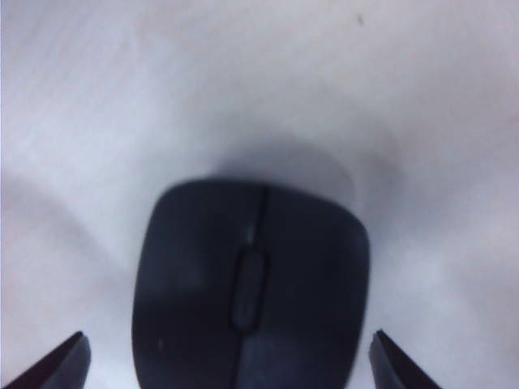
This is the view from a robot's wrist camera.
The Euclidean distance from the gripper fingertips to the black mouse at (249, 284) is 0.6 inches.
